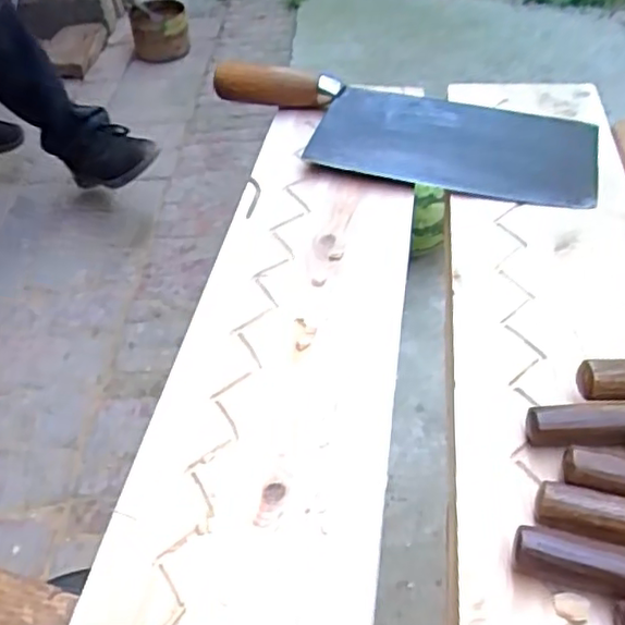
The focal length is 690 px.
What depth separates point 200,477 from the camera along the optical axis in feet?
1.046

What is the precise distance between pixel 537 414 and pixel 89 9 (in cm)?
209.2

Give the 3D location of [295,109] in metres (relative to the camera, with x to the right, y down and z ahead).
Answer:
(-0.013, -0.161, 0.546)

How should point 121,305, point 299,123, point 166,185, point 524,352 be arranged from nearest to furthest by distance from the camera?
1. point 524,352
2. point 299,123
3. point 121,305
4. point 166,185

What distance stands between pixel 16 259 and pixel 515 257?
124.1cm

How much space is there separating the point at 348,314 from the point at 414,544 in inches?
24.17

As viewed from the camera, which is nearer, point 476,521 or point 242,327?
point 476,521

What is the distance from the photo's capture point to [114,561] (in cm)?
29.3

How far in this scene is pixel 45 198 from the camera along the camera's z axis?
60.36 inches

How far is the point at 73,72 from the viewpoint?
1.806 m

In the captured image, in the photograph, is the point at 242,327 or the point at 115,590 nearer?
the point at 115,590

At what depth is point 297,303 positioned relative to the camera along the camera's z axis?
1.301ft

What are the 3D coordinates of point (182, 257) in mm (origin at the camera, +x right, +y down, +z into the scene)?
(-251, -106, 1326)

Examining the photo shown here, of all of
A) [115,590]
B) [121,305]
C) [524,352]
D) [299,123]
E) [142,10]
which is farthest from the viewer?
[142,10]

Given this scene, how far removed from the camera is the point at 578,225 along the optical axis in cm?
43.2

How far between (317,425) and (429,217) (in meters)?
0.888

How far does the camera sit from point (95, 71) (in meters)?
1.889

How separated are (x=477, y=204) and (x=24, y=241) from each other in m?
1.224

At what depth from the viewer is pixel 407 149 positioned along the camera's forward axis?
1.624 ft

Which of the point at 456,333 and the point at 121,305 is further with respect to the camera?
the point at 121,305

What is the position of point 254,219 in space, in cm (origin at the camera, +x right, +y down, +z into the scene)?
(-3.9, -6.2, 45.5)

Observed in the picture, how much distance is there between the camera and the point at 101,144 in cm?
133.2

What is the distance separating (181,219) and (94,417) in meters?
0.490
